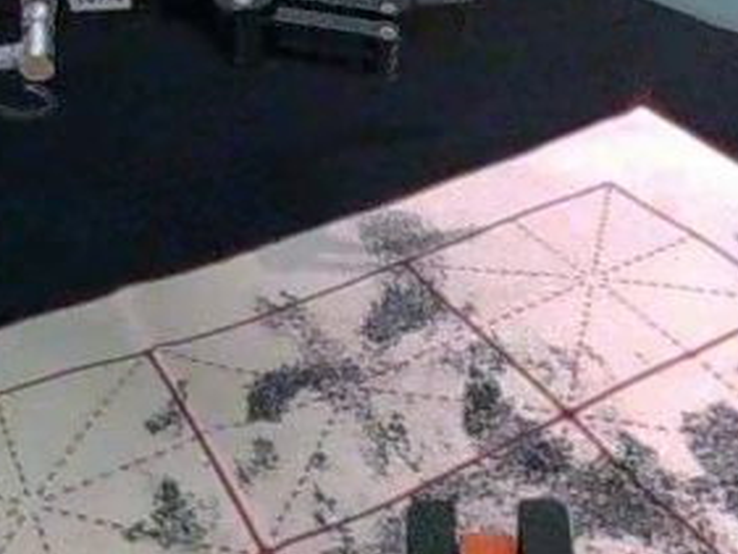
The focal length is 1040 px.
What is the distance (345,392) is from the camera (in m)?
0.330

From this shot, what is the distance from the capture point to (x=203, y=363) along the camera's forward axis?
348mm

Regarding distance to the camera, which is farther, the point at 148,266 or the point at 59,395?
the point at 148,266

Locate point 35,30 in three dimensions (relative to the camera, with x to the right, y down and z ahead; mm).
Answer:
(-94, -70, 293)

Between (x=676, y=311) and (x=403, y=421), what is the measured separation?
0.341 ft

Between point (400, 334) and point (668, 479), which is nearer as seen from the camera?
point (668, 479)

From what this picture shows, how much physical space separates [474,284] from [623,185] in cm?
9.0

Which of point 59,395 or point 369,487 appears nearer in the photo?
point 369,487

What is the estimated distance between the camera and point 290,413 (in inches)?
12.76

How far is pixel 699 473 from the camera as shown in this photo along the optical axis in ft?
0.946

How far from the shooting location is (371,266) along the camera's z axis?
386 mm

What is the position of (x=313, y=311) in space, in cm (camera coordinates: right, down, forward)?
(-1.9, 1.2, 36.6)

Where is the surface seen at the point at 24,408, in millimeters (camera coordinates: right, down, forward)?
(-108, 41, 336)

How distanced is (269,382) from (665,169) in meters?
0.195

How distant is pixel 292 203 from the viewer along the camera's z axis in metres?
0.427

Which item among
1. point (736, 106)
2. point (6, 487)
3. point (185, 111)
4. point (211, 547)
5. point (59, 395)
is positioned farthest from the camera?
point (185, 111)

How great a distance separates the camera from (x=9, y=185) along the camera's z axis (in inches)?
17.93

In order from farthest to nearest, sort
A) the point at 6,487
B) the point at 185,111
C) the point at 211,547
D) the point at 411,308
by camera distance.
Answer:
1. the point at 185,111
2. the point at 411,308
3. the point at 6,487
4. the point at 211,547

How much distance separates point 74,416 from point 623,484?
168 millimetres

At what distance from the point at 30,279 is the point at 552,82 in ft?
0.854

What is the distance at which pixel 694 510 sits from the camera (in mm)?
278

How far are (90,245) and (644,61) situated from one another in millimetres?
285

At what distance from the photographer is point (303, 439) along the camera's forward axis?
0.315m
